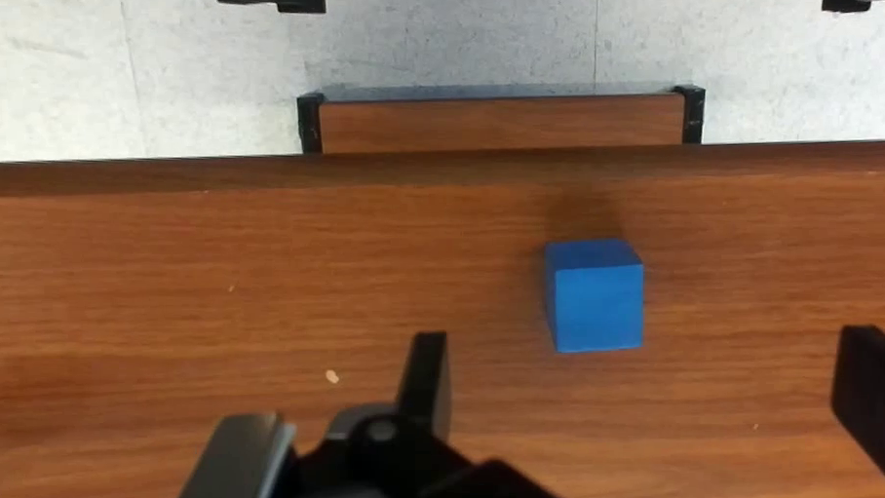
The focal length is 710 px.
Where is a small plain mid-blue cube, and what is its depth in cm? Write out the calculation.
Pixel: (597, 307)
Endpoints: (593, 238), (598, 350)
Span in pixels = √((598 - 593)² + (350 - 238)²) = 112 px
True span ≈ 3.8 cm
Distance = focal length × true span / span in pixels = 710 × 3.8 / 112 = 24.1 cm
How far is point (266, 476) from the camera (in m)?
0.100
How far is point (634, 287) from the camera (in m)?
0.223
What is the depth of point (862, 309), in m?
0.267
